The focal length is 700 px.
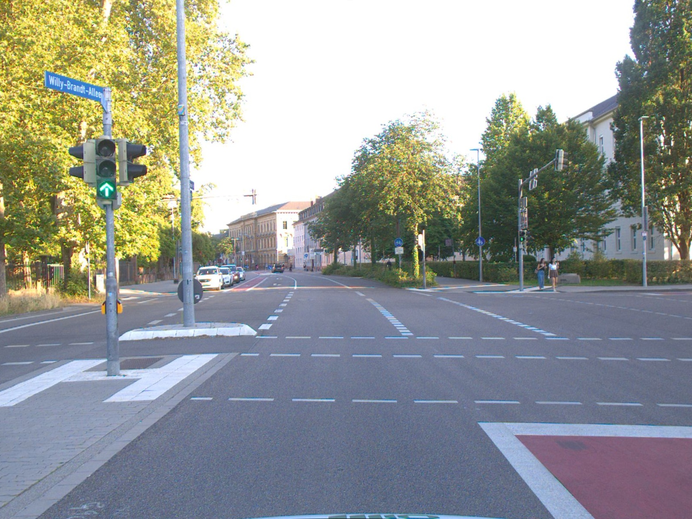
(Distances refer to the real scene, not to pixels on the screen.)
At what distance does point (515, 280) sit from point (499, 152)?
14.0 meters

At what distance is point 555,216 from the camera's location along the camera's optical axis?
4430 cm

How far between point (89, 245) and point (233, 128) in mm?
11097

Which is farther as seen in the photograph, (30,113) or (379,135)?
(379,135)

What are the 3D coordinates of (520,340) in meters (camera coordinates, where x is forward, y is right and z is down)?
(14.31, 3.59, 1.58)

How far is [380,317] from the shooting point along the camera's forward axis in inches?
800

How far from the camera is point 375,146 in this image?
51340 mm

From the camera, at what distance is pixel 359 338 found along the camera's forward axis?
14792 millimetres

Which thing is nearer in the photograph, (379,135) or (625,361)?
(625,361)

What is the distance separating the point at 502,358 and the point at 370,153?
40059 mm

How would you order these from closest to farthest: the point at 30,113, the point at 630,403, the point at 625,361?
the point at 630,403, the point at 625,361, the point at 30,113

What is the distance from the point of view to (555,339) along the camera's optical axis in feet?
48.3

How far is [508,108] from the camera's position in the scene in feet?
182

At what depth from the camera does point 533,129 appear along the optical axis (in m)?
47.6

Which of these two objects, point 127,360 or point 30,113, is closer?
point 127,360

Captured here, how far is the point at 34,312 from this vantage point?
88.1ft

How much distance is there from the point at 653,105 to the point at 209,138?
2576 cm

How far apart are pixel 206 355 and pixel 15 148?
1891 cm

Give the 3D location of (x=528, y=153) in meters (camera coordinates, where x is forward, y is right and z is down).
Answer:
(46.03, 12.07, -6.69)

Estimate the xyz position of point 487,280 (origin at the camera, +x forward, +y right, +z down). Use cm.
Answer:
(4825, 977, 135)

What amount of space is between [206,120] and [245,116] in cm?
256

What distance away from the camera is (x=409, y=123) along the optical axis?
43152 mm

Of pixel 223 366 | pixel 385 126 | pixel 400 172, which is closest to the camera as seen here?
pixel 223 366
